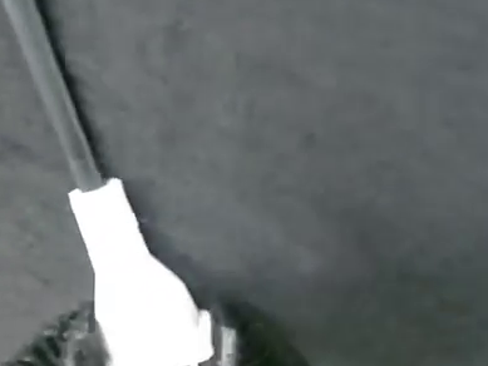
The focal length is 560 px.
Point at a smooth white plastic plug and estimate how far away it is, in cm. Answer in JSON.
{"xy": [152, 322], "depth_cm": 12.0}
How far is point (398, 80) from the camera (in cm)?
8.0
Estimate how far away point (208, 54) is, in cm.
8.6
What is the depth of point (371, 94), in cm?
8.2
